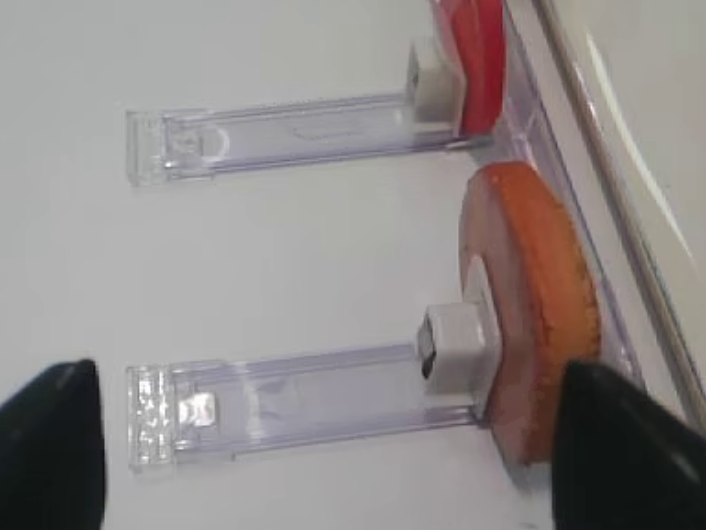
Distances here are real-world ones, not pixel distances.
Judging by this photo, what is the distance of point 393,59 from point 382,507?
21.3 cm

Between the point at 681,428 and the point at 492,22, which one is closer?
the point at 681,428

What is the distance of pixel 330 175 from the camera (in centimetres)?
39.5

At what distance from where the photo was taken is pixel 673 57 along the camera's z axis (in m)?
0.429

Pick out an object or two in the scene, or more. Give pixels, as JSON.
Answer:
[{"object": "narrow clear holder", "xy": [285, 404]}]

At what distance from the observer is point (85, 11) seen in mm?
450

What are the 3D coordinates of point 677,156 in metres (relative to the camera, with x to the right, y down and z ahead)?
(0.142, -0.048, 0.399)

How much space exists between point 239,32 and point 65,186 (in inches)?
4.68

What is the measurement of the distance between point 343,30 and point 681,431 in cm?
36.9

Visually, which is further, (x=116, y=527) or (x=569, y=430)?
(x=116, y=527)

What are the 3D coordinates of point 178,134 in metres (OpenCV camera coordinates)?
(-0.080, -0.060, 0.406)

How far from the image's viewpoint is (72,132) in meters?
0.408

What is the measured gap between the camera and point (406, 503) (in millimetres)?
322

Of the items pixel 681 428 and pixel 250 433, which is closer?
pixel 681 428

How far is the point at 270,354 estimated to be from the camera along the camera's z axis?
0.350 meters

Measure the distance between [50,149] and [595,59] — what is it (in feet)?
0.850

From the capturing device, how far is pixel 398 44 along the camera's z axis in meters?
0.435

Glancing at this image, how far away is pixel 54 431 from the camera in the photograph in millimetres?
104
